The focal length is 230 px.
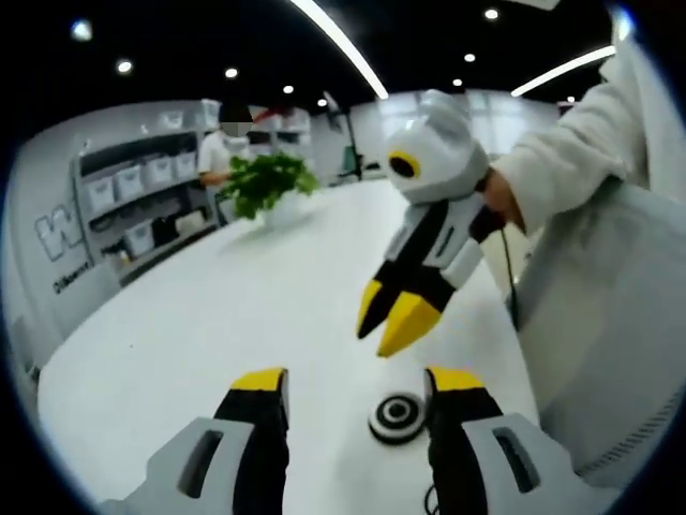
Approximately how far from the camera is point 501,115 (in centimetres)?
343.3

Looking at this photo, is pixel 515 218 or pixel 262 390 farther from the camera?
pixel 515 218

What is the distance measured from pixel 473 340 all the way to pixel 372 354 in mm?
109

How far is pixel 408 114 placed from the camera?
4.197m

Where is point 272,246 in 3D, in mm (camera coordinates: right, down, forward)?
(-225, -49, 624)

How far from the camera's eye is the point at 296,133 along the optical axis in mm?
3787

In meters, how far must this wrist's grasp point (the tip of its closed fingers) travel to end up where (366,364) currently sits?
0.106

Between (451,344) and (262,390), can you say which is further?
(451,344)

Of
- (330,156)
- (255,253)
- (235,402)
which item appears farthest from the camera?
(330,156)

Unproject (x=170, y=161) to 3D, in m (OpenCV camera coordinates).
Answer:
(-1.686, -0.950, 1.467)

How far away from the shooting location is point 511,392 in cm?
13.8

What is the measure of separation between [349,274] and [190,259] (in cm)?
68.3

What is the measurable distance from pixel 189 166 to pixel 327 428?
2.469m

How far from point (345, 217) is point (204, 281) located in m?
0.501

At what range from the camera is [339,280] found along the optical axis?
379 mm

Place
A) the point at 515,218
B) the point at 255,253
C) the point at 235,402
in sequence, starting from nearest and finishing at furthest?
the point at 235,402 → the point at 515,218 → the point at 255,253

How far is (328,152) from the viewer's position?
4.768 meters

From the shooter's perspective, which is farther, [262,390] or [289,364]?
[289,364]

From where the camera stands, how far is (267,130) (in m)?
2.895

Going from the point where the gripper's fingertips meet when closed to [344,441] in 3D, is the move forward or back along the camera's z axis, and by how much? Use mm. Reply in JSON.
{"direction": "forward", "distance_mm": 23}

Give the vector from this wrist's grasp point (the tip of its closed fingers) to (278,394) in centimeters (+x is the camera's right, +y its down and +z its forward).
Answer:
(-3.4, -0.5, -3.6)

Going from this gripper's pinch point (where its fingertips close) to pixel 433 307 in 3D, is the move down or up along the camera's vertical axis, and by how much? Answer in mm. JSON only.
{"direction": "up", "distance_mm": 31}

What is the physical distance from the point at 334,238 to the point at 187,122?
2661 mm

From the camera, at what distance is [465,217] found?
139mm

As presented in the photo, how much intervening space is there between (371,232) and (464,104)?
5211mm

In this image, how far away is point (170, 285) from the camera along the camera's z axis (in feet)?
1.629

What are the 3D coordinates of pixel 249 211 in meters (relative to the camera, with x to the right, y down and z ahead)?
(-0.358, -0.180, 0.728)
